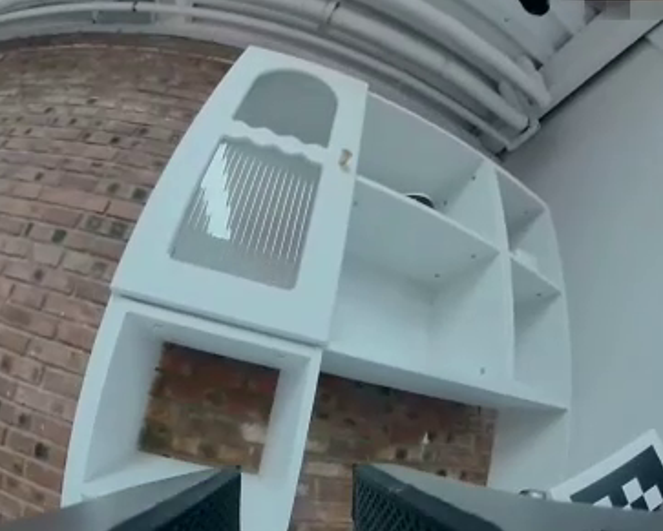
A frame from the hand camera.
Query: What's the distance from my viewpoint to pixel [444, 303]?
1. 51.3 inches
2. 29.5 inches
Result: 2.
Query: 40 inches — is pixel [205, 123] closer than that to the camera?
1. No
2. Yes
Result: 2.
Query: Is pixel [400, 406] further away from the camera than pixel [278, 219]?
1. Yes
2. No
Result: 1.
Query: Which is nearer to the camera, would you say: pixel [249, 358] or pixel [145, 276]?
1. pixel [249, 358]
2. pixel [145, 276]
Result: 2.
